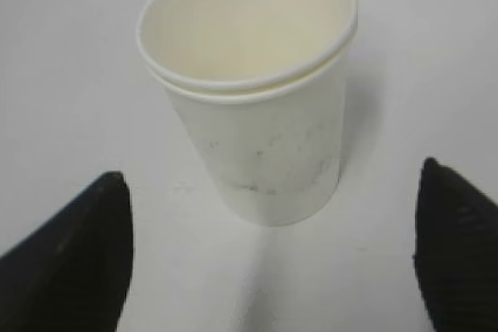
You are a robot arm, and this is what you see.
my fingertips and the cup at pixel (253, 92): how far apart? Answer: Looks like 4.8 cm.
